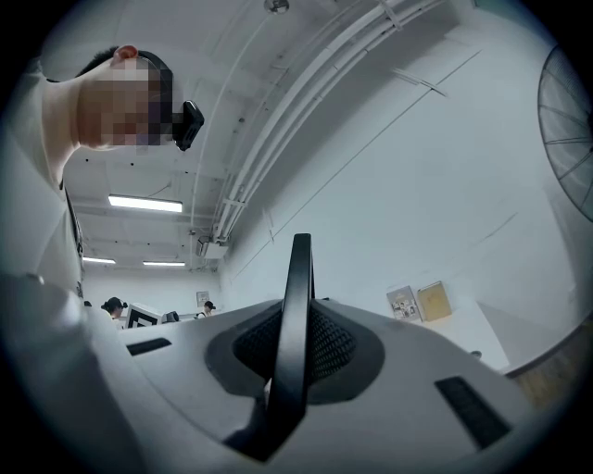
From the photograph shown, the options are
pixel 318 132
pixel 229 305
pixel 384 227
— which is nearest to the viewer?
pixel 384 227

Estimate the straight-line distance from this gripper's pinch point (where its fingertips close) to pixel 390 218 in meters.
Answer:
1.106

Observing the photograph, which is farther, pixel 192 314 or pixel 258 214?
pixel 192 314

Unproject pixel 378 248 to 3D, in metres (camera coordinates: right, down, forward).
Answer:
(0.634, 0.117, 0.996)

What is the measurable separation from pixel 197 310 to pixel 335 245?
21.100ft

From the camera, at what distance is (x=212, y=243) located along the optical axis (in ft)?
11.211

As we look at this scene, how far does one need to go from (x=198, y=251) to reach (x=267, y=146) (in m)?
3.706

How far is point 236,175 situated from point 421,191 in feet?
10.364

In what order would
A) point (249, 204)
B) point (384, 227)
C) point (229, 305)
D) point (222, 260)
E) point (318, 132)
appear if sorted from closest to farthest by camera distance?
point (384, 227)
point (318, 132)
point (249, 204)
point (229, 305)
point (222, 260)

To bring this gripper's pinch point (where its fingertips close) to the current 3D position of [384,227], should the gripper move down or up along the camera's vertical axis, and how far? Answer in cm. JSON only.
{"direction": "up", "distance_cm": 10.1}

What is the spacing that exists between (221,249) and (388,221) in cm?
404.1

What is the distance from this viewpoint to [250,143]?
2359 mm

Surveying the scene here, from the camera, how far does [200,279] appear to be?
5.363 m

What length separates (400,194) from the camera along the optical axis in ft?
2.887

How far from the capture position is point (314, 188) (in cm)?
158.7

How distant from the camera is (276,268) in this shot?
209.3cm

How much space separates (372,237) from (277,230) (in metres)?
1.427

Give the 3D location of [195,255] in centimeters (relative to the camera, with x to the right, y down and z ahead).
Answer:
(-361.5, 77.4, 436.5)

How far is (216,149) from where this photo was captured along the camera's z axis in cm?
229.5

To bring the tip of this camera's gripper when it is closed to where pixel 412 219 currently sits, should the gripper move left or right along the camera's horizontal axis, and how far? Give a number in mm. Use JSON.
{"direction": "right", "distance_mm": 816}

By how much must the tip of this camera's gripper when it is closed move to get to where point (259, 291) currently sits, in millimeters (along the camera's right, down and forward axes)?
(-692, 1041, 2391)

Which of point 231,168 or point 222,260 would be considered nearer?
point 231,168

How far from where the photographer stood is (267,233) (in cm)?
239.2

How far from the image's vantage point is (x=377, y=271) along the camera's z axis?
981 mm

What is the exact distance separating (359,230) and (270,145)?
4.503 ft

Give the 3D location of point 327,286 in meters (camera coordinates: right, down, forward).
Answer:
(0.309, 0.535, 1.342)

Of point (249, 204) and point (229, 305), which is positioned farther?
point (229, 305)
